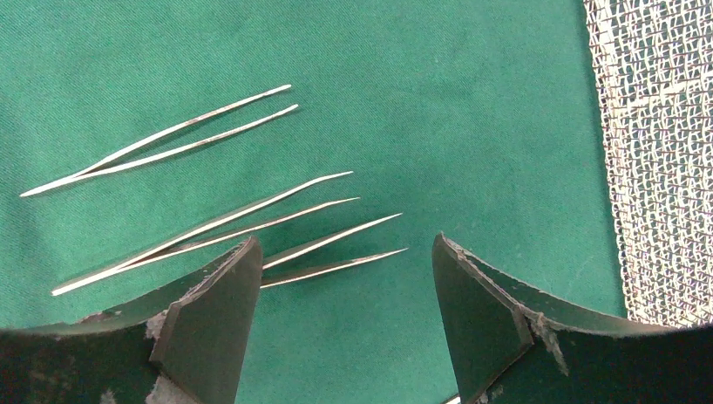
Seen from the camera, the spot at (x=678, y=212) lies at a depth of 0.227m.
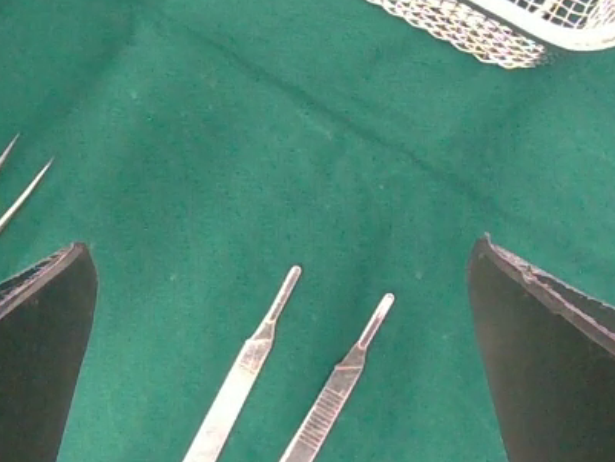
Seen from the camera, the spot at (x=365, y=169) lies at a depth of 0.261m.
